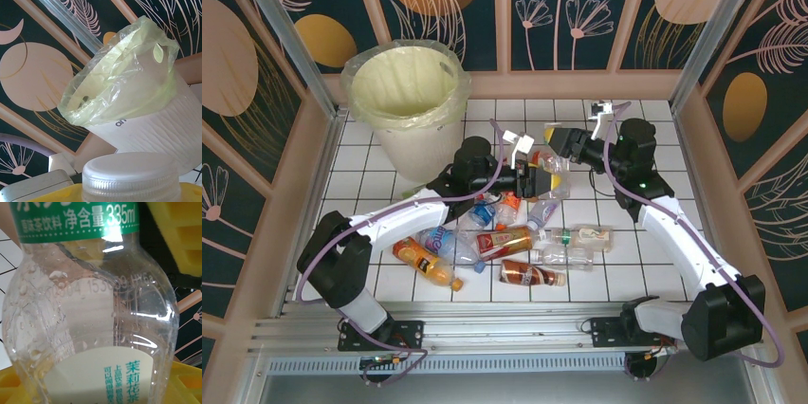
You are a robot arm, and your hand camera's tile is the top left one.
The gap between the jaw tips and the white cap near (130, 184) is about 1 inch.
